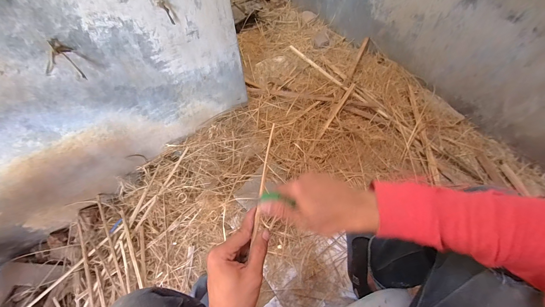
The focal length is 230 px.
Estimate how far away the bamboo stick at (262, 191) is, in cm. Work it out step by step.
Edge pixels: (273, 123), (249, 256)
Real span ≈ 19.9 cm
Span in the image = sqrt((273 - 249)^2 + (256 - 123)^2) = 135 px
Depth = focal length * real span / span in the image = 230 * 19.9 / 135 = 33.9 cm
